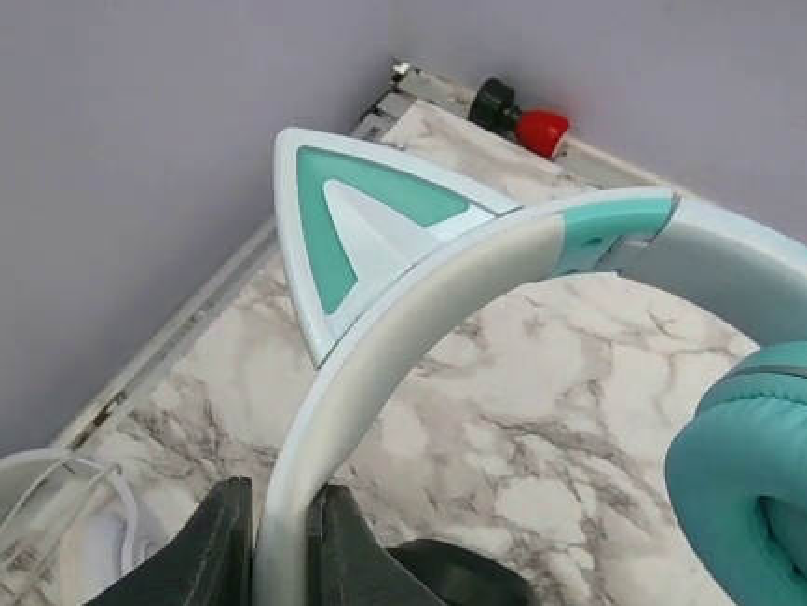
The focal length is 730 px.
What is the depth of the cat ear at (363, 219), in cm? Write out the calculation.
Real size ~ 3.7 cm
Opposite edges: (291, 129), (405, 271)
Apparent size = sqrt((405 - 291)**2 + (271 - 129)**2) = 182 px
Depth = focal length * real size / apparent size = 730 * 3.7 / 182 = 14.8 cm
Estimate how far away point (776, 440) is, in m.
0.129
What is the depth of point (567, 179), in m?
0.571
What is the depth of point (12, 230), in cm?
41.2
